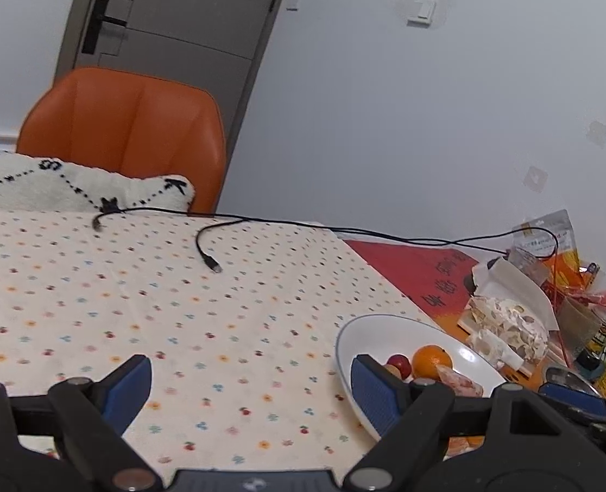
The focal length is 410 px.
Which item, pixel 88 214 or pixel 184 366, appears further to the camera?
pixel 88 214

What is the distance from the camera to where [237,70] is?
1692 mm

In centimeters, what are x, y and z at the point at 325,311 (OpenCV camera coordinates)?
(2.6, 7.2, 44.8)

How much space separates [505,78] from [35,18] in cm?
157.1

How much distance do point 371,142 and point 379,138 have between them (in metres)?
0.037

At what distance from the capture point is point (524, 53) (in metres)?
0.843

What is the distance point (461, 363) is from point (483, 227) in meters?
0.659

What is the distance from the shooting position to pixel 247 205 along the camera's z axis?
5.822 feet

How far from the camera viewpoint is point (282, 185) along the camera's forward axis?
1.587 metres

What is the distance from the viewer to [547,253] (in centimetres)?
73.7

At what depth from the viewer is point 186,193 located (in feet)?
2.640

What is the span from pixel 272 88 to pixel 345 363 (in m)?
1.565

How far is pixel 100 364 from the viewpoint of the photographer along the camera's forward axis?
0.839 feet

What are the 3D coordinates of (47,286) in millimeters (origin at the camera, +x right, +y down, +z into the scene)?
(-226, 34, 307)

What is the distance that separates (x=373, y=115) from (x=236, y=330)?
3.471 ft

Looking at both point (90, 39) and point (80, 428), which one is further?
point (90, 39)

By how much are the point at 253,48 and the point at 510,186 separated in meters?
1.309

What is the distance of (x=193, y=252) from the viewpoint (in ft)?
1.520

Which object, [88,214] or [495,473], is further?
[88,214]

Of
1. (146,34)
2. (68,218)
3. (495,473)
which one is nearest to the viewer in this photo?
(495,473)

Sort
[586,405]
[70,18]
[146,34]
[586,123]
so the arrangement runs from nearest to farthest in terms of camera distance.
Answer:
[586,405], [586,123], [70,18], [146,34]

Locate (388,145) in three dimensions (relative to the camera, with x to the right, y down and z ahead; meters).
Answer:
(0.266, -0.307, 1.198)

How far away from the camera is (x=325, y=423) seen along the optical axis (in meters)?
0.290
